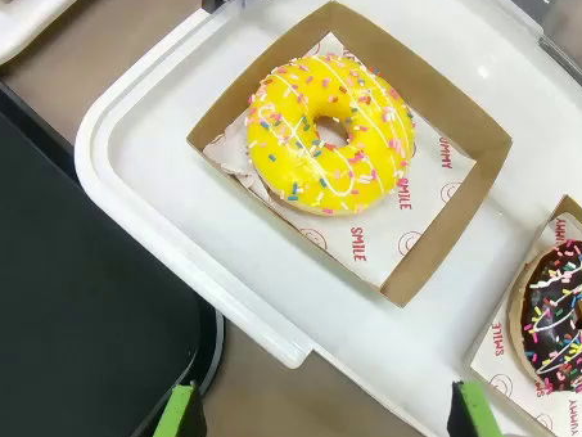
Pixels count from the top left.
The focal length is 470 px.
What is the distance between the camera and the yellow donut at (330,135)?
26.0 cm
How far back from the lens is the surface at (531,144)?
29.2 cm
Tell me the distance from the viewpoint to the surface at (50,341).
23.4 cm
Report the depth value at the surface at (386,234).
26.1 cm
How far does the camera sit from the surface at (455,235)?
24.1 cm
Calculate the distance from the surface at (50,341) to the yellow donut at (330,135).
19.9 cm
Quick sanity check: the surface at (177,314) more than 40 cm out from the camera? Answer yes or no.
no
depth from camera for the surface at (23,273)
24.1 cm
